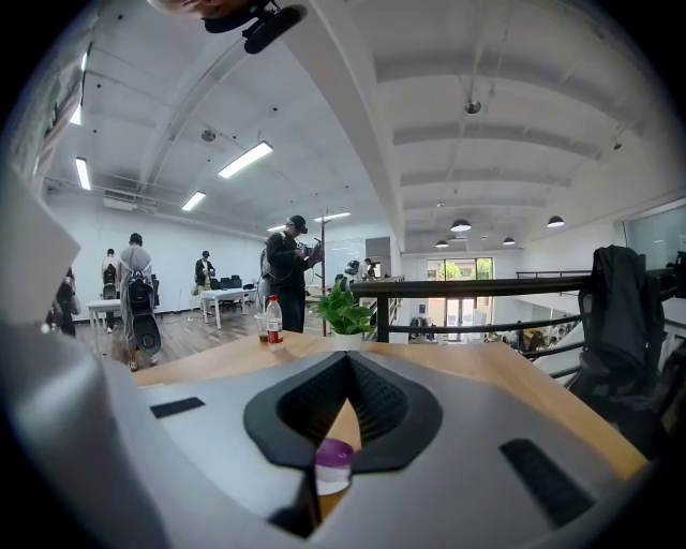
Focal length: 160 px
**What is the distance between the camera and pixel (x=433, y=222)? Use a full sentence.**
Measured from the camera, pixel (x=433, y=222) is 212.0 in away.

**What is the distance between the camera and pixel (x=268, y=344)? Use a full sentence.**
Measured from the camera, pixel (x=268, y=344) is 24.2 in away.

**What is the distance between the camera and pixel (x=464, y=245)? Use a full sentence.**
Measured from the camera, pixel (x=464, y=245) is 213.4 in away.

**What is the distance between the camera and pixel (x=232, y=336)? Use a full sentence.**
Measured from the camera, pixel (x=232, y=336) is 92.1 in away.

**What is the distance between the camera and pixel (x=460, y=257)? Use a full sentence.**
Measured from the camera, pixel (x=460, y=257) is 212.8 in away.

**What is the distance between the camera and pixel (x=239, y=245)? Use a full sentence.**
Measured from the camera, pixel (x=239, y=245) is 212.3 in away.

